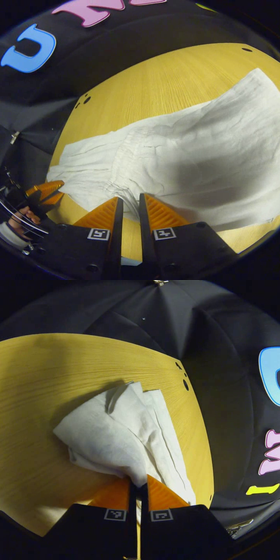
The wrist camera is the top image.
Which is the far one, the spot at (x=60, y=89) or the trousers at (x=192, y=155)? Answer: The spot at (x=60, y=89).
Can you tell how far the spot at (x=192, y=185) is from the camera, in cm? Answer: 14.5 cm.
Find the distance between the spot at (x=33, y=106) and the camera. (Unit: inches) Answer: 20.6 in.
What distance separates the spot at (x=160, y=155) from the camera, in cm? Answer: 19.2 cm.
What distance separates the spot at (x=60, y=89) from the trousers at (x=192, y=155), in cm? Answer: 71.4 cm.
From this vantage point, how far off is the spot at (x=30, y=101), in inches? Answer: 19.3 in.
